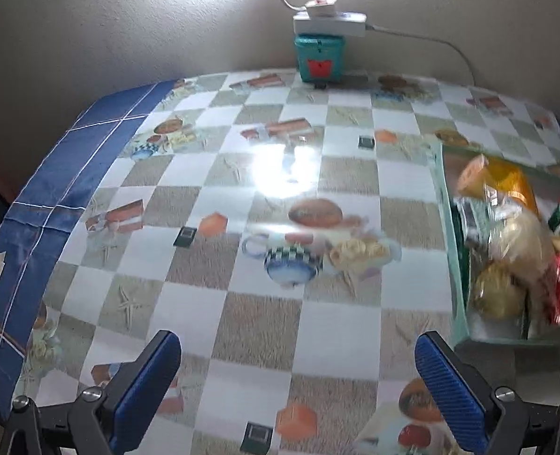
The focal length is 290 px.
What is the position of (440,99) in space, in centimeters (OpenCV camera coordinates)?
(26.9, -22.6, 40.4)

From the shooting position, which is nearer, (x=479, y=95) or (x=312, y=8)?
(x=312, y=8)

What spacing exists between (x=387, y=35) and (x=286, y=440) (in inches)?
23.06

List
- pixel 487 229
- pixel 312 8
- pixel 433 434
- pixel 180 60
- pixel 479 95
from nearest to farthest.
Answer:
pixel 433 434 → pixel 487 229 → pixel 312 8 → pixel 479 95 → pixel 180 60

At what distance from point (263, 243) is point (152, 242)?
122 millimetres

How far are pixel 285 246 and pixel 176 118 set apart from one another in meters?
0.319

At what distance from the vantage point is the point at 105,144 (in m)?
0.431

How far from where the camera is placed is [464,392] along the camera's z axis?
0.200 feet

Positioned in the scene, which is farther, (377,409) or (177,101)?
(177,101)

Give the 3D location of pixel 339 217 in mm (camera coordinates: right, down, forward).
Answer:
(58, -10, 277)

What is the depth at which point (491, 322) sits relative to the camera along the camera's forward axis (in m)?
0.190

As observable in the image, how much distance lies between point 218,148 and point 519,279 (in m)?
0.368

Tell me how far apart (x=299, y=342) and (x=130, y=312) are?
0.162 m

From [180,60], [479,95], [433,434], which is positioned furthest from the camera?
[180,60]

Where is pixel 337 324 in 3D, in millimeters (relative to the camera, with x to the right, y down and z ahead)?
(45, 76, 215)

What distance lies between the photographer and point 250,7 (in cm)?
41.1

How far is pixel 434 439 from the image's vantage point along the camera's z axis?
14.6cm

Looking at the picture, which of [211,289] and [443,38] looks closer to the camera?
[211,289]

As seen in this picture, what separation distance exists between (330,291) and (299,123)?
0.245m

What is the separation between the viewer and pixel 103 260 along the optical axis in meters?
0.280

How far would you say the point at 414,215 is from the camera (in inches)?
10.59

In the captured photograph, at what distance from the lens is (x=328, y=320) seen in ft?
0.716

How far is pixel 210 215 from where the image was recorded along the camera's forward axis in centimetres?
29.7
